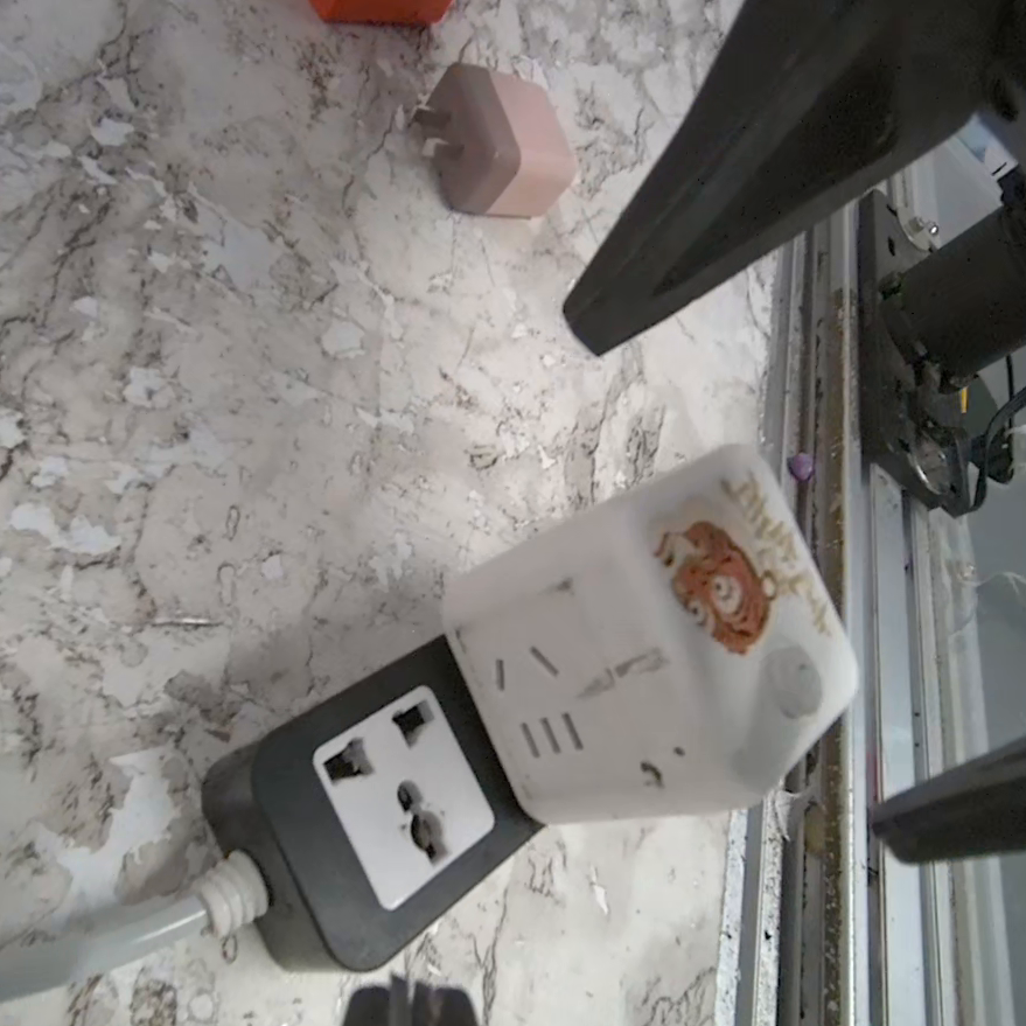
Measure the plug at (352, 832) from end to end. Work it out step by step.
Real size ~ 5.8 cm
Edges: (265, 882), (495, 752)
Size in pixels = sqrt((495 - 265)**2 + (882 - 752)**2) = 264 px
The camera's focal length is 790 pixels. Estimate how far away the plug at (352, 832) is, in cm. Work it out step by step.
Depth = focal length * real size / size in pixels = 790 * 5.8 / 264 = 17.4 cm
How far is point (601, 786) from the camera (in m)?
0.155
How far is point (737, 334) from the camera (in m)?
0.360
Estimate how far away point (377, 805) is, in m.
0.163
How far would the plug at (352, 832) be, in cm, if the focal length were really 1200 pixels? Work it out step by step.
Depth = focal length * real size / size in pixels = 1200 * 5.8 / 264 = 26.4 cm
